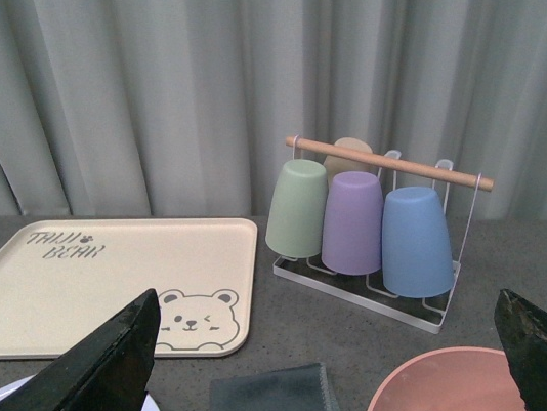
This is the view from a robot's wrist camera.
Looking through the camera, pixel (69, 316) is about 50.9 cm away.
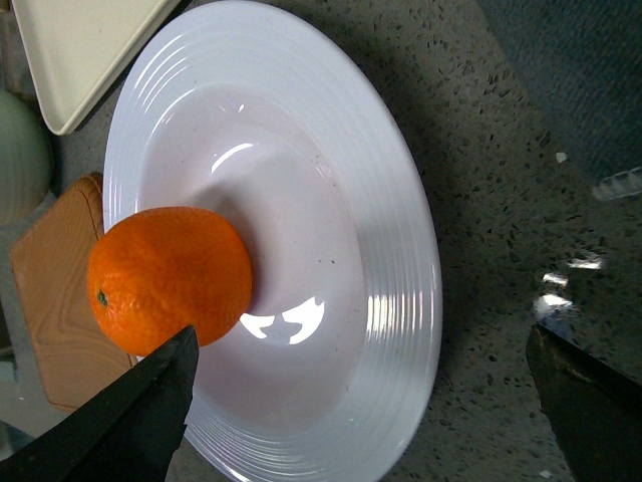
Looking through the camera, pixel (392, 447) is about 13.3 cm away.
